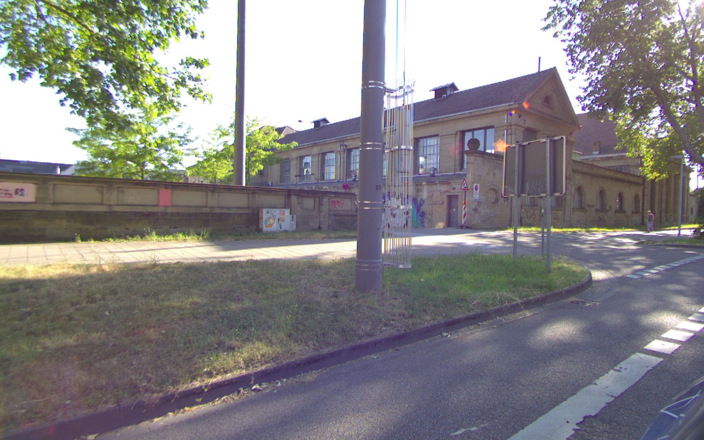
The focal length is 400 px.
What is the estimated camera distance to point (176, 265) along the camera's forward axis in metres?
7.77

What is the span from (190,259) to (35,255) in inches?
121

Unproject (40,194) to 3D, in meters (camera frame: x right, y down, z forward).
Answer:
(-8.32, -0.65, 10.69)

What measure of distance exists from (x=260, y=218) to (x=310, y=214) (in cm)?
232

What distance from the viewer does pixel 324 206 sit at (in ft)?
54.5

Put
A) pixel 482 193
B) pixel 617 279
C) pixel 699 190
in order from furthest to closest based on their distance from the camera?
pixel 699 190 > pixel 482 193 > pixel 617 279

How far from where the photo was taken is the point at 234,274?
273 inches

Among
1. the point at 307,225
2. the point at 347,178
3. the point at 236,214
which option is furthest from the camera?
the point at 347,178

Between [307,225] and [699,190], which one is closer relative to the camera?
[307,225]

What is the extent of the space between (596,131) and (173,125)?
175 feet

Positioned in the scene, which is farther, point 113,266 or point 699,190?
point 699,190

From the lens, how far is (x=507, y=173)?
32.2 feet

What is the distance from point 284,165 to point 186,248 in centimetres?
4085

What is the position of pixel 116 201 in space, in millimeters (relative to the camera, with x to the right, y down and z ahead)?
(-6981, -532, 11850)

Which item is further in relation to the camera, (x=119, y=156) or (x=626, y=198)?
(x=626, y=198)

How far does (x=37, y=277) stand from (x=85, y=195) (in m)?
6.18

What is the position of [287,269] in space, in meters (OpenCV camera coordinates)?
(-1.28, 0.94, 7.96)

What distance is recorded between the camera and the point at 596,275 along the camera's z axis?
9.17 meters

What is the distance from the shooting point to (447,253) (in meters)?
10.4

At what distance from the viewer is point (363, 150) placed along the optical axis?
6.36m

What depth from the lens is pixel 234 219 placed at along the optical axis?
1417cm

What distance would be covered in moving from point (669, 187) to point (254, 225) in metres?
55.1

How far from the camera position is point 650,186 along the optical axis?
45122mm
